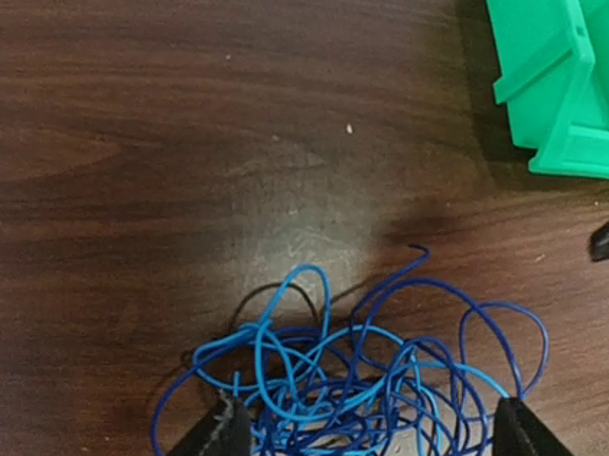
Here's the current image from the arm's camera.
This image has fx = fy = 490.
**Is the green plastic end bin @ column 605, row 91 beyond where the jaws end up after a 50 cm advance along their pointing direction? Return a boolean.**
False

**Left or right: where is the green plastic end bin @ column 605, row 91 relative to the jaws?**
Right.

